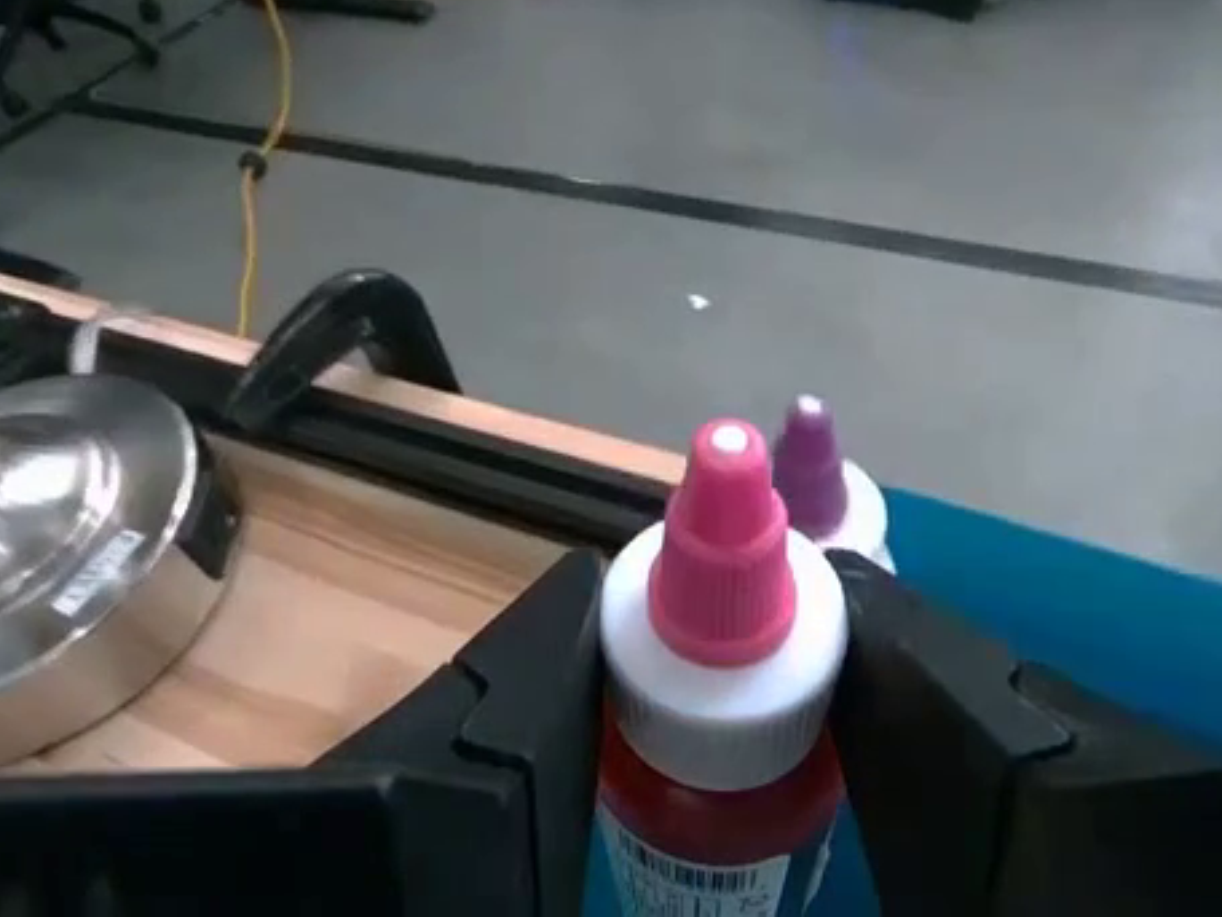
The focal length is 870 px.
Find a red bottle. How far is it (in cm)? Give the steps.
Position in the image: (719, 609)
Edge pixels: (608, 668), (833, 670)
Size in pixels = √((833 - 608)² + (670 - 668)²) = 225 px
True size ≈ 2.2 cm
Depth = focal length × true size / size in pixels = 870 × 2.2 / 225 = 8.5 cm
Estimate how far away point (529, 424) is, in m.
0.301
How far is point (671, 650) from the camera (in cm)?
8.5
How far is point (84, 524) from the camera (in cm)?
25.2
